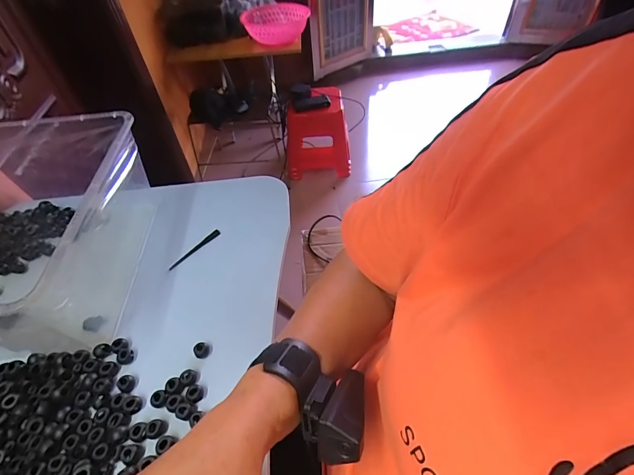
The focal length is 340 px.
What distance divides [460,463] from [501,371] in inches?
2.01

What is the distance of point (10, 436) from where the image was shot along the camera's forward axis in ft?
1.130

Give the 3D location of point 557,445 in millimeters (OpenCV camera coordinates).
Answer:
(102, 88, 142)

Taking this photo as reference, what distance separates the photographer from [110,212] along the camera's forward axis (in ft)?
1.785

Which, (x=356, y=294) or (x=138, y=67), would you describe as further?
(x=138, y=67)

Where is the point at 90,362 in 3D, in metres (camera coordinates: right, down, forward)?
(-0.259, 0.143, 0.393)

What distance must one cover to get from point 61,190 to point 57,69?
1.514 feet

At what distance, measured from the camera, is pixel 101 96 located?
4.425 ft

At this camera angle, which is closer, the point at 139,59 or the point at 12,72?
the point at 12,72

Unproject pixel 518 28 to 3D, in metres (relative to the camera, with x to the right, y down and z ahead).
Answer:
(1.167, -1.204, 1.992)

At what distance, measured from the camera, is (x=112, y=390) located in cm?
37.3

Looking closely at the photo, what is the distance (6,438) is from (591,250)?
1.675 ft

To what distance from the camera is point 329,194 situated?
5.631ft

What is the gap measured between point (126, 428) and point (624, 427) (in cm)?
39.6

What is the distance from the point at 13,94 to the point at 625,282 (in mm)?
1350

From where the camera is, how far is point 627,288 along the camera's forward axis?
0.138 metres

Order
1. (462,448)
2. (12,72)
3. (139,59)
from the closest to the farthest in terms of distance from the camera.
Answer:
(462,448) → (12,72) → (139,59)

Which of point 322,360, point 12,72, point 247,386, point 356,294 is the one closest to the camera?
point 247,386

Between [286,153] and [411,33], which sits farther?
[411,33]

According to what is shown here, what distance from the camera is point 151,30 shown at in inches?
72.66

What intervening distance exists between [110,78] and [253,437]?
1.544 metres

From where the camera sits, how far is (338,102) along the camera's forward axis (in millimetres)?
1635

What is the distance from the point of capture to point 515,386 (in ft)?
0.517
